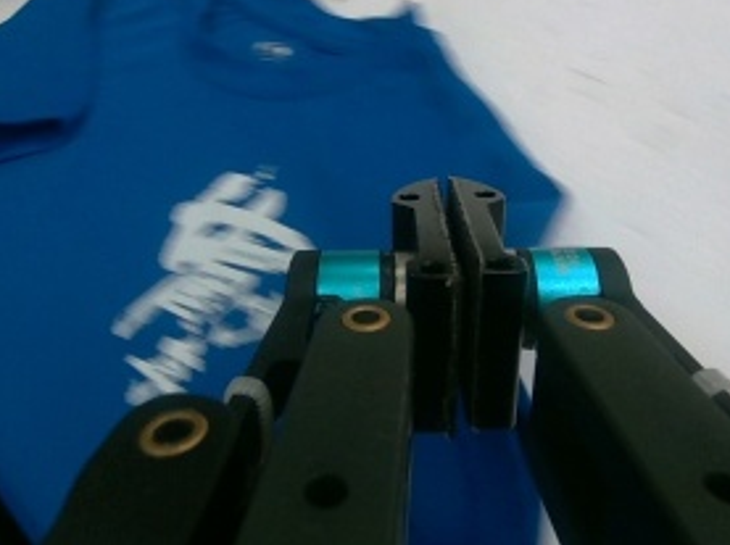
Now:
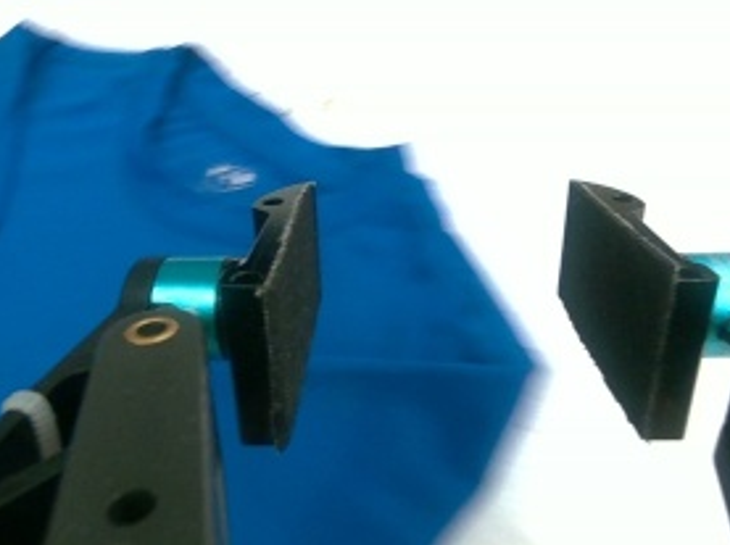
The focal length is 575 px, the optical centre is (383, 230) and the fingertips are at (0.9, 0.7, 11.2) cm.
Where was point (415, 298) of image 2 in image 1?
[429, 121]
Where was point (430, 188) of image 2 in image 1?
[438, 39]
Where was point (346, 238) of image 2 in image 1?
[370, 86]
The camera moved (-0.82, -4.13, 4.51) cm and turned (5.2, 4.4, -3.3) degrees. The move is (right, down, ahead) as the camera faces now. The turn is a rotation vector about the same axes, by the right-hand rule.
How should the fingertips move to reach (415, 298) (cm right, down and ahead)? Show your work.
In image 1: (429, 121)
Lens distortion: small
Without the rotation = (429, 121) rotated by (-5.2, -4.4, 3.3) degrees = (389, 176)
Parallax in y = 176 - 298 = -122 px
Pixels from centre = 176 - 230 = -54 px
Depth = (focal length * move down - pixels from centre * move ahead) / parallax = (575 * (-4.13) - (-54) * 4.51) / (-122) = (-2374.75 - (-243.54)) / (-122) = -2131.21 / (-122) = 17.5 cm
Right of the camera = (x - centre x) * depth / focal length = (415 - 383) * 17.5 / 575 = 1.0 cm
Down from the camera = (y - centre y) * depth / focal length = (298 - 230) * 17.5 / 575 = 2.1 cm
Offset = (right, down, depth) - fingertips = (1.0, 2.1, 17.5) - (0.9, 0.7, 11.2) = (0.1, 1.4, 6.3) cm
Would the fingertips close on that exact spot? no
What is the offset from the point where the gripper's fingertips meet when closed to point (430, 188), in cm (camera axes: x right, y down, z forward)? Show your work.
In image 1: (438, 39)
Lens distortion: small
Without the rotation = (438, 39) rotated by (-5.2, -4.4, 3.3) degrees = (402, 98)
Parallax in y = 98 - 188 = -90 px
Pixels from centre = 98 - 230 = -132 px
Depth = (focal length * move down - pixels from centre * move ahead) / parallax = (575 * (-4.13) - (-132) * 4.51) / (-90) = (-2374.75 - (-595.32)) / (-90) = -1779.43 / (-90) = 19.8 cm
Right of the camera = (x - centre x) * depth / focal length = (430 - 383) * 19.8 / 575 = 1.6 cm
Down from the camera = (y - centre y) * depth / focal length = (188 - 230) * 19.8 / 575 = -1.4 cm
Offset = (right, down, depth) - fingertips = (1.6, -1.4, 19.8) - (0.9, 0.7, 11.2) = (0.7, -2.1, 8.6) cm
Would the fingertips close on that exact spot? no
